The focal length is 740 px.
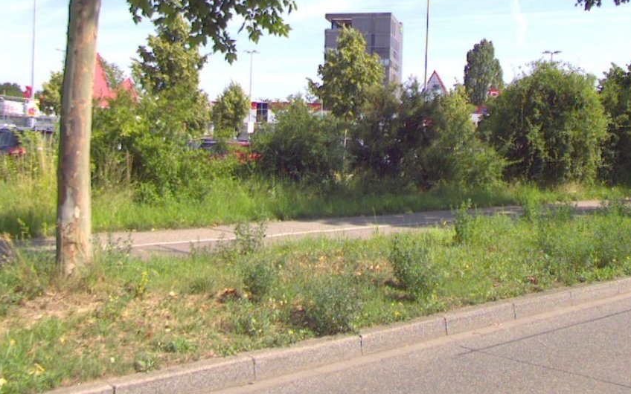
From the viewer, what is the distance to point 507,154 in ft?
77.2

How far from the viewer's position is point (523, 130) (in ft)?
75.2

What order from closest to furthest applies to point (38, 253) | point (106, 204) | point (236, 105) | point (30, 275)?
point (30, 275), point (38, 253), point (106, 204), point (236, 105)

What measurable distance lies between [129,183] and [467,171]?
1124cm

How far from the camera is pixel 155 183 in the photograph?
1475cm

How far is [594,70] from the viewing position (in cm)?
2586

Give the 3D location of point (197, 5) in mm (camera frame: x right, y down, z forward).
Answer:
(-1379, -2151, 8510)

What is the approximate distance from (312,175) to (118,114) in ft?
16.4

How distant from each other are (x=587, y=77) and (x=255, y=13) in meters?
16.7

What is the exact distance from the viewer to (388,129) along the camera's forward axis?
19.7 m

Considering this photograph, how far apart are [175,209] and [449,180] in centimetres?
966

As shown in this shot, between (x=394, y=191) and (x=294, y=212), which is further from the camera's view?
(x=394, y=191)

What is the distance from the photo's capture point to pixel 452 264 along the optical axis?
8378 millimetres

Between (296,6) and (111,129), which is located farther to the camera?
(111,129)

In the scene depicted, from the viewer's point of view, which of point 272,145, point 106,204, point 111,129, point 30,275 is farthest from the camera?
point 272,145

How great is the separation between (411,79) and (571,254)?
12.1 metres

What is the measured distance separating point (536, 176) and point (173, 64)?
12122 millimetres

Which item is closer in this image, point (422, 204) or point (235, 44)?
point (235, 44)

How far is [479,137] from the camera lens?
2458 cm

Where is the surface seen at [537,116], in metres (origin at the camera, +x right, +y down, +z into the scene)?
(6.90, -2.43, 22.89)

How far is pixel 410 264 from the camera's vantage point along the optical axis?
6.87 metres

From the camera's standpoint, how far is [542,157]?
2279 centimetres

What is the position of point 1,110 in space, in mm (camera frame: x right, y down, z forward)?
(-27010, -7197, 62993)
